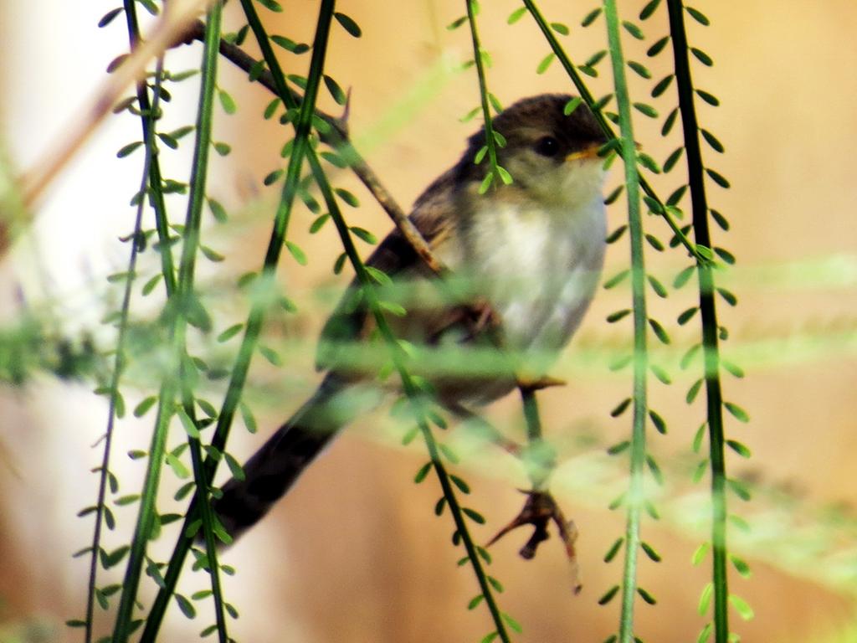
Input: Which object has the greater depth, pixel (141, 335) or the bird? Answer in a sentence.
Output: The farther one is the bird.
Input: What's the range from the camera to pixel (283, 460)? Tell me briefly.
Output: Estimated at 0.379 metres.
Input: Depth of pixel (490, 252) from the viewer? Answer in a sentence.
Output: I'd say 0.361 metres.
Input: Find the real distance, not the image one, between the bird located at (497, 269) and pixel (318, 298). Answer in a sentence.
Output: That's roughly 0.174 metres.
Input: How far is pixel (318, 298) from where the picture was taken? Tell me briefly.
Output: Somewhere near 0.184 metres.
